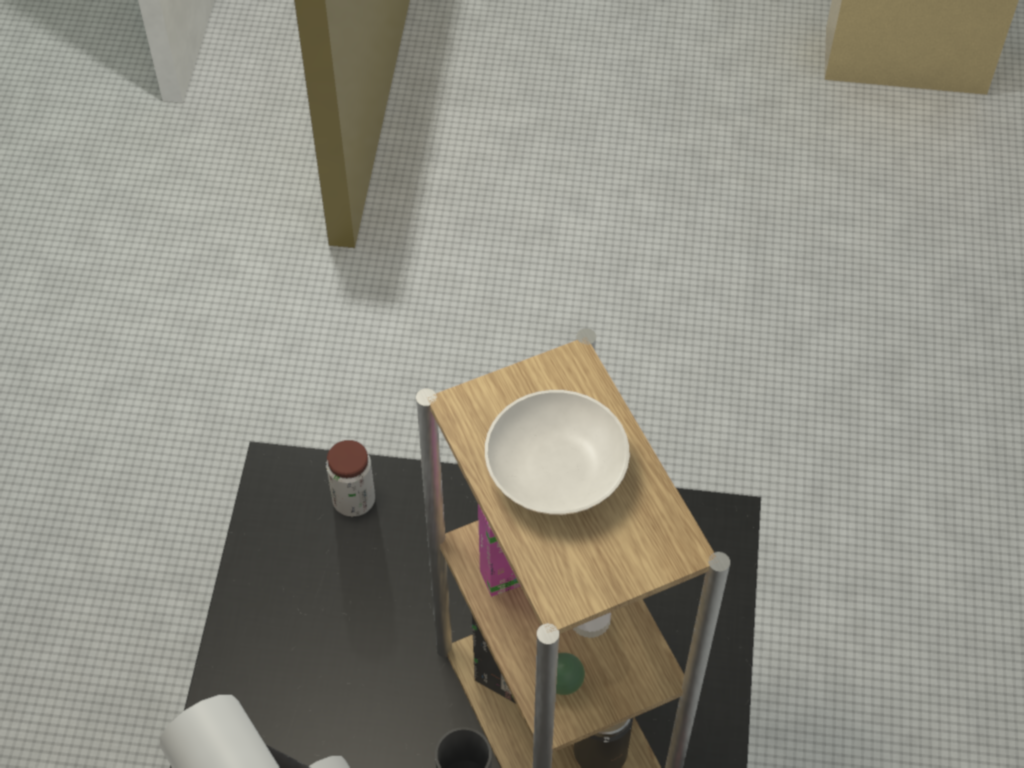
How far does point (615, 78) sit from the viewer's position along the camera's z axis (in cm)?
399.6

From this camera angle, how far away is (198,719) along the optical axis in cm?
177.5

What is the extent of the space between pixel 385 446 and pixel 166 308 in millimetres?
585

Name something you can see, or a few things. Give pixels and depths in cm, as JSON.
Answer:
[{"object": "bowl", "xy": [557, 452], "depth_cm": 180.2}]

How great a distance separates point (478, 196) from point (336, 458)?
1.50m

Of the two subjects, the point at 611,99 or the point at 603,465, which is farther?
the point at 611,99

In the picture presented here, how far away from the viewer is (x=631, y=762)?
2278mm

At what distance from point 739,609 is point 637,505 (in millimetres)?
698

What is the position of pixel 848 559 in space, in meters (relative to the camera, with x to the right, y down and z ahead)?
(0.646, 0.337, 3.304)

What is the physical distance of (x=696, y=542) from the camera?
1.75 meters

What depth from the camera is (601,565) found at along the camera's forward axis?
5.688 feet

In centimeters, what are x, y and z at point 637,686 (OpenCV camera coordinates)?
(14.6, 35.2, 200.0)

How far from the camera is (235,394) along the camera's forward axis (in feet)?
11.52

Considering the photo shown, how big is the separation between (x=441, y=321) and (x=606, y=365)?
361 millimetres

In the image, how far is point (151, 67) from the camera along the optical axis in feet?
13.16

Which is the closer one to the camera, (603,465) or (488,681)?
(603,465)

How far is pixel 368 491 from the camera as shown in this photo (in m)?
2.46

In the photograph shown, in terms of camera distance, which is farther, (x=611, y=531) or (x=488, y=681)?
(x=488, y=681)
